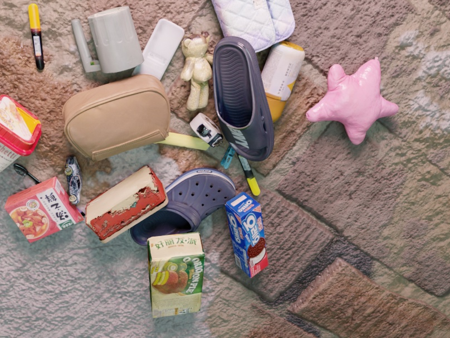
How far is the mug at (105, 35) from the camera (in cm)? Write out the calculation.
Edges: (99, 12), (116, 72)
Physical span: about 11.7 cm
Span in the image = sqrt((116 - 99)^2 + (72 - 12)^2) = 62 px
Focal length: about 510 px
Depth = focal length * physical span / span in the image = 510 * 11.7 / 62 = 96.2 cm
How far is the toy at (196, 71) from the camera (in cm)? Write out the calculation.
Edges: (197, 34), (195, 110)
Physical span: about 14.8 cm
Span in the image = sqrt((197 - 195)^2 + (110 - 34)^2) = 76 px
Depth = focal length * physical span / span in the image = 510 * 14.8 / 76 = 99.3 cm
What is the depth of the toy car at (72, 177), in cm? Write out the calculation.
Edges: (69, 155), (77, 204)
Physical span: about 10.1 cm
Span in the image = sqrt((77 - 69)^2 + (204 - 155)^2) = 50 px
Depth = focal length * physical span / span in the image = 510 * 10.1 / 50 = 103.0 cm
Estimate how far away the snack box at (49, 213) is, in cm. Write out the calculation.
Edges: (12, 219), (68, 195)
Physical span: about 12.7 cm
Span in the image = sqrt((68 - 12)^2 + (219 - 195)^2) = 61 px
Depth = focal length * physical span / span in the image = 510 * 12.7 / 61 = 106.2 cm
